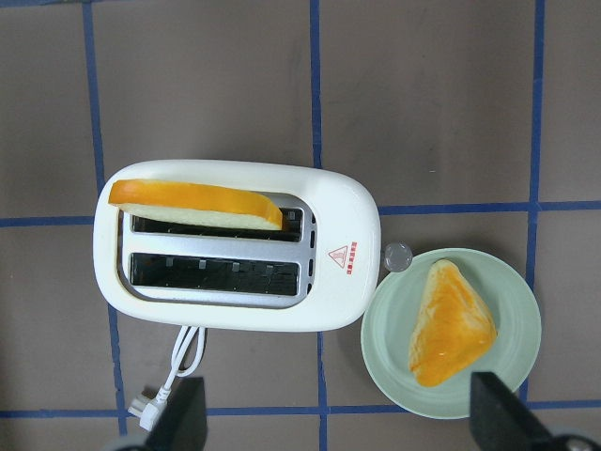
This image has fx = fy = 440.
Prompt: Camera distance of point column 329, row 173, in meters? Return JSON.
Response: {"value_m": 0.335}

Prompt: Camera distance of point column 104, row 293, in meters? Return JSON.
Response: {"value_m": 0.337}

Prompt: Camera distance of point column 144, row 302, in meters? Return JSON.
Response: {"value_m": 0.335}

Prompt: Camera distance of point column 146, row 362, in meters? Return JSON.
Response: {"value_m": 0.523}

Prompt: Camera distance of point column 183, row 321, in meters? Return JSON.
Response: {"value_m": 0.338}

